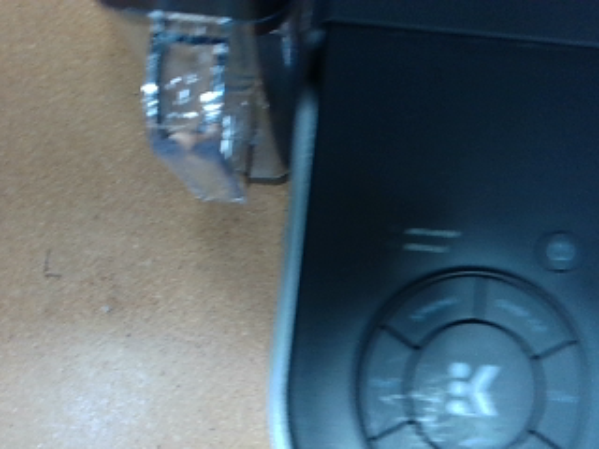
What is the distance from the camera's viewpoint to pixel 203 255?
0.477 m

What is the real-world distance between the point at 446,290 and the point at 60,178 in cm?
40.1

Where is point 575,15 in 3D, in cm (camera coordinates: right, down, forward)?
(8.4, -6.6, 18.3)

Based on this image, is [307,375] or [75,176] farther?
[75,176]

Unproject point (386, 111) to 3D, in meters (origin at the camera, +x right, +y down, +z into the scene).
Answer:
(0.024, -0.035, 0.178)

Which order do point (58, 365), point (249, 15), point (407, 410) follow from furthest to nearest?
1. point (58, 365)
2. point (249, 15)
3. point (407, 410)

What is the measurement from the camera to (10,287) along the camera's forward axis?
0.469 m

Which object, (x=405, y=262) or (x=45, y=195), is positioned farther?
(x=45, y=195)

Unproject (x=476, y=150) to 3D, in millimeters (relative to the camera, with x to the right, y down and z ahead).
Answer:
(52, -23, 177)

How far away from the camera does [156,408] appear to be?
1.511 ft

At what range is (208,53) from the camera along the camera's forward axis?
0.686 feet

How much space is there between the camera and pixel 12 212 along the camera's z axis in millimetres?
476

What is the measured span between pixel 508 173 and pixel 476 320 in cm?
4.6

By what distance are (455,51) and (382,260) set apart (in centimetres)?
7.0

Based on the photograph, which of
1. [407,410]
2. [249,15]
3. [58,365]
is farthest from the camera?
[58,365]

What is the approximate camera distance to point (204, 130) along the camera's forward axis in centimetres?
21.6

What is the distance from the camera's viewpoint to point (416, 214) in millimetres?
174

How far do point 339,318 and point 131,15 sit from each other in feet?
0.411

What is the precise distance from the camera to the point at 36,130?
1.593ft

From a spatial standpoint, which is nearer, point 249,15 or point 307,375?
point 307,375

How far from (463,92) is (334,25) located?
0.046 meters

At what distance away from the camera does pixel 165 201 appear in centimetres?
48.1

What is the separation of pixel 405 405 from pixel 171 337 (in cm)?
33.4
